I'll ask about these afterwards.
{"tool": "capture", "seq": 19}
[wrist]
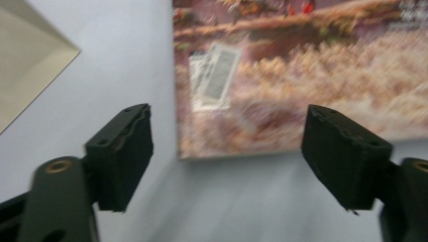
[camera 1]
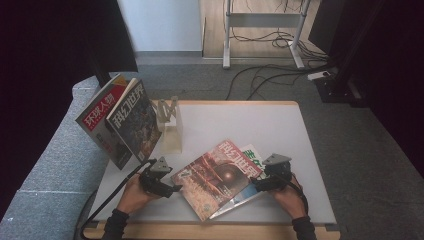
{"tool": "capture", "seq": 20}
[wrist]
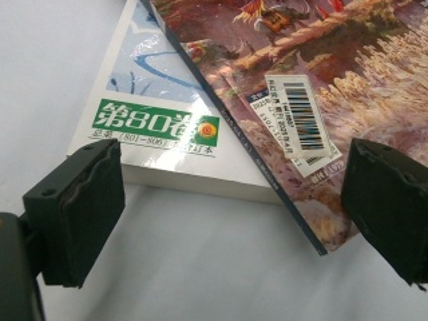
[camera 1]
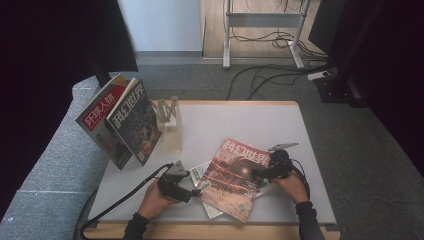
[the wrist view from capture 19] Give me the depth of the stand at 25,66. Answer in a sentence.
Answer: Seen from the camera, the stand at 25,66 lies at a depth of 152 millimetres.
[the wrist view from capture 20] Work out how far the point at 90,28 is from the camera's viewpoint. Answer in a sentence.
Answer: Looking through the camera, the point at 90,28 is about 153 millimetres away.
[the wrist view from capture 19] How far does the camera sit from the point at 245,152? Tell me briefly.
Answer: The scene depth at the point at 245,152 is 130 millimetres.
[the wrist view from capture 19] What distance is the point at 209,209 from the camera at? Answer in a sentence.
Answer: Seen from the camera, the point at 209,209 lies at a depth of 121 millimetres.
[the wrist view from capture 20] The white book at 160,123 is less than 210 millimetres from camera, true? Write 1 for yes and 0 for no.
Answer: 1
